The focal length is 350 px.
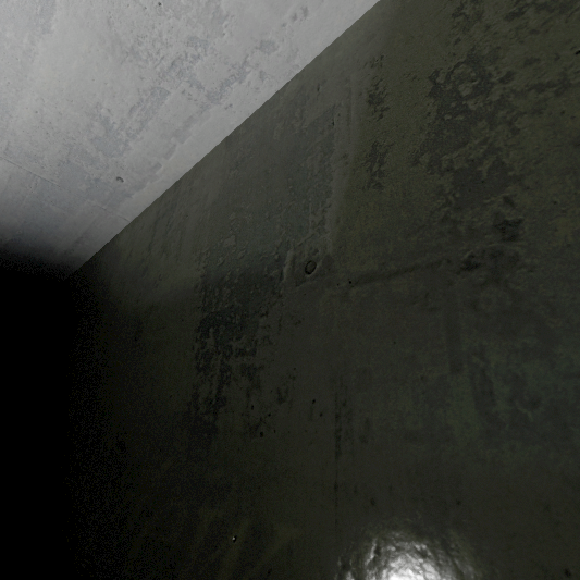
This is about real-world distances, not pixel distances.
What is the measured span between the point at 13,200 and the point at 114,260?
73cm

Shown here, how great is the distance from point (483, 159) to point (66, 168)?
2.07m

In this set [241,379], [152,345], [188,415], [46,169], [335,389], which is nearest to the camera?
[335,389]

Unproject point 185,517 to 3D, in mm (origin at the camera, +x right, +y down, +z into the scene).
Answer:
(-305, 662, 961)

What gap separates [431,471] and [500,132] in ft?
2.23

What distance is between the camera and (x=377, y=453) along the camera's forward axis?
2.21 feet

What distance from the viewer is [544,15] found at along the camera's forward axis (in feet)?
2.60

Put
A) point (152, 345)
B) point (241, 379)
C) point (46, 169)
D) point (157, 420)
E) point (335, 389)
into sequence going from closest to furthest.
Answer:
point (335, 389) → point (241, 379) → point (157, 420) → point (152, 345) → point (46, 169)

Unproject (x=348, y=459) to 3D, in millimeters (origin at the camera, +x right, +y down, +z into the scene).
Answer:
(119, 350, 707)

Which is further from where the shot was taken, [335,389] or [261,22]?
[261,22]

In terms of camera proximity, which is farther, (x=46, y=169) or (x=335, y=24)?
(x=46, y=169)

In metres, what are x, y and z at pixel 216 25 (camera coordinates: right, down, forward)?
(-0.28, -0.96, 1.31)

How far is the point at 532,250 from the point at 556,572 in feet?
1.57

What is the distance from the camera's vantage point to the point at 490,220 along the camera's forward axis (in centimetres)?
70

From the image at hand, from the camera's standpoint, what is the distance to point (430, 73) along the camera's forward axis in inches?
37.5

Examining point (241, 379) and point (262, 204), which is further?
point (262, 204)

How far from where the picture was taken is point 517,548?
0.50 meters

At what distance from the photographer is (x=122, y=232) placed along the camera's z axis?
2.38 metres

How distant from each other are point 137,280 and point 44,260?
1.61 metres

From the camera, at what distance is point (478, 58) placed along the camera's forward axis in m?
0.87

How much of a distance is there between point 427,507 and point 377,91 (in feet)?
3.49

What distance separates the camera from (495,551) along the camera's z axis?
1.67ft

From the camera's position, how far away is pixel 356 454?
0.70 meters
